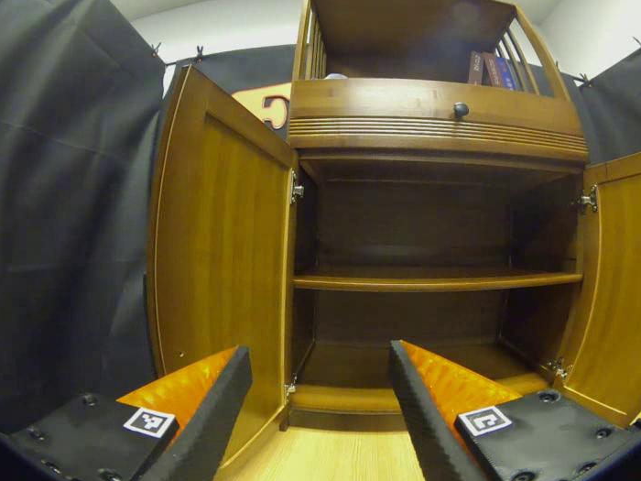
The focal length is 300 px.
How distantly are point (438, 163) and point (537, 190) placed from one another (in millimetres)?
335

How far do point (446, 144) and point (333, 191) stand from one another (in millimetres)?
379

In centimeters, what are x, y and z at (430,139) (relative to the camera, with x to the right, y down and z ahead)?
(17.4, -17.5, 40.9)

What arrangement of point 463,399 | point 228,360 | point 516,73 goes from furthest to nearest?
point 516,73 → point 228,360 → point 463,399

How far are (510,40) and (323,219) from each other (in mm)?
852

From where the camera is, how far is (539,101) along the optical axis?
0.37 m

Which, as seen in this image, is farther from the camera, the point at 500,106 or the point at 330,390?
the point at 330,390

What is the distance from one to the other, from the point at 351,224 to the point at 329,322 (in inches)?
12.07

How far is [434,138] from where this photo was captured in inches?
16.10

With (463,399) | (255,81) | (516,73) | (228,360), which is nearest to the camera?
(463,399)

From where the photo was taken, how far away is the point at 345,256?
0.75 meters

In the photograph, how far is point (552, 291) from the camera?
489 millimetres

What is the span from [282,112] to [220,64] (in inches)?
18.18

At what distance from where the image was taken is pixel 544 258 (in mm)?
538

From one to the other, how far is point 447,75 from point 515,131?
58.1 centimetres

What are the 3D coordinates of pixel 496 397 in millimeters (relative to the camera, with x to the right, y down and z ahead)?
(65, 68, 80)

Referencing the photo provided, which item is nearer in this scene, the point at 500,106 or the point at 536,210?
the point at 500,106

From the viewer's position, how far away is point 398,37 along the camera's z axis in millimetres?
683

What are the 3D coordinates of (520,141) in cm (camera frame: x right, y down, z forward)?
(34.3, -18.1, 38.7)

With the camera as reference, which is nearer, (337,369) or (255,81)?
(337,369)

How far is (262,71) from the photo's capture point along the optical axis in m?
1.00

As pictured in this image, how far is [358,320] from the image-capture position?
0.77 meters

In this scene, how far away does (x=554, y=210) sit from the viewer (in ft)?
1.62
